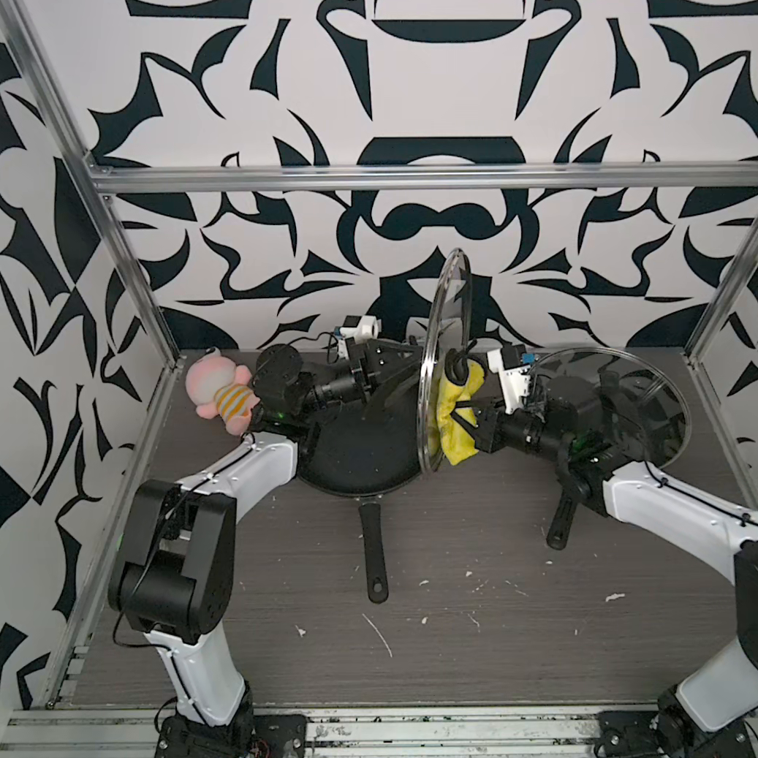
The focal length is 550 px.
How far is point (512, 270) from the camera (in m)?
1.124
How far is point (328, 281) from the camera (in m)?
1.136
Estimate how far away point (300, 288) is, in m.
1.157
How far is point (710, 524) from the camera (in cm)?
52.3
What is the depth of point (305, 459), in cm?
71.6
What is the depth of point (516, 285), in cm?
115.1
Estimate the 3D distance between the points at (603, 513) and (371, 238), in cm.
67.8
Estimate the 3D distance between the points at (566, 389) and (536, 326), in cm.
59.3
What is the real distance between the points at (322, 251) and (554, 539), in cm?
68.5
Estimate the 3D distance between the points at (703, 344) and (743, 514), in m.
0.841
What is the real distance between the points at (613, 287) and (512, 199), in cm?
30.8
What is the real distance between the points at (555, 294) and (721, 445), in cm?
44.8
